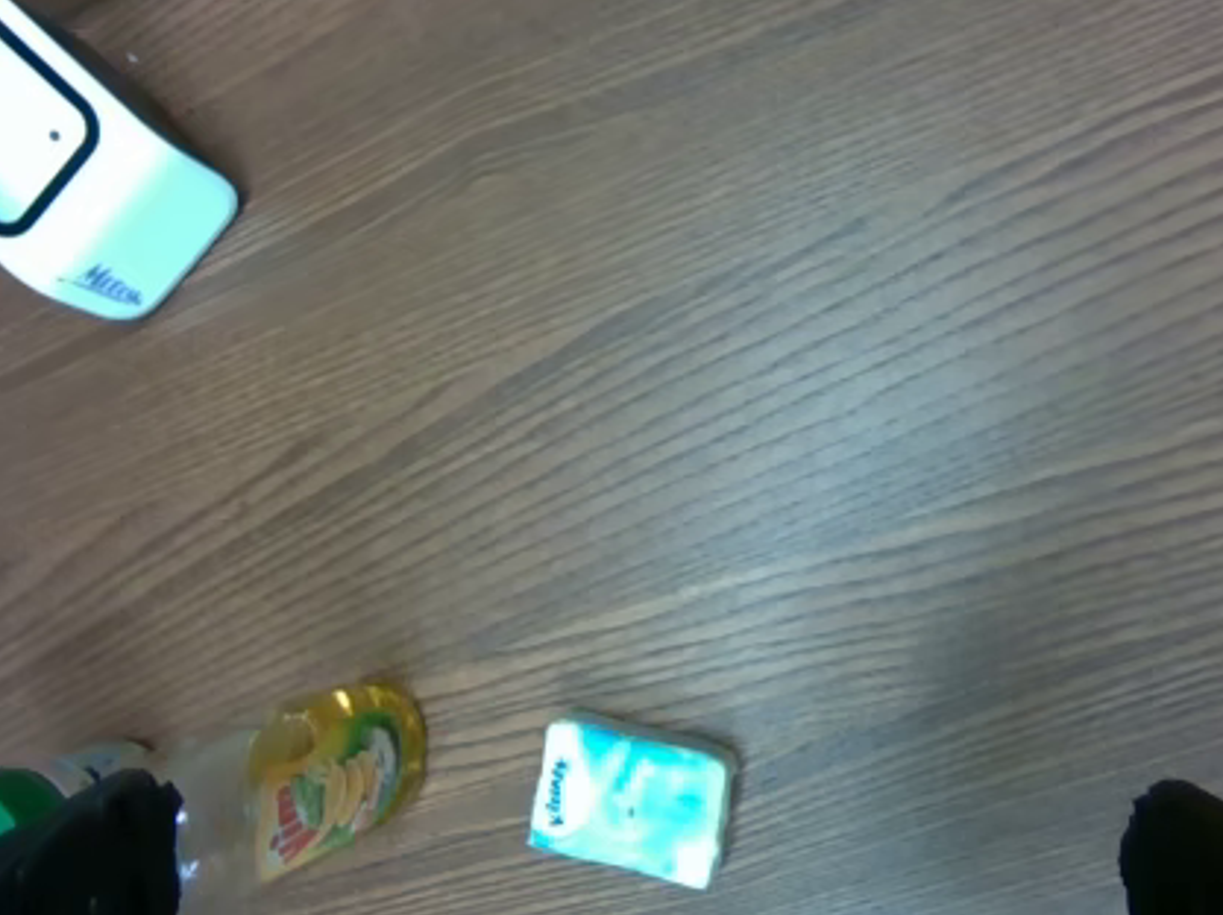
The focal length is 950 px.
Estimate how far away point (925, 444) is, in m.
0.374
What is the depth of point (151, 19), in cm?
47.0
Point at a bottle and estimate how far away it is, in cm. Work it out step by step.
Position in the image: (294, 781)
Endpoints: (266, 720), (319, 857)
Apparent size = √((319 − 266)² + (857 − 720)²) = 147 px
Real size ≈ 5.3 cm
Distance from the camera = focal length × real size ÷ apparent size = 950 × 5.3 ÷ 147 = 34.3 cm
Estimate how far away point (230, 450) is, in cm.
44.8
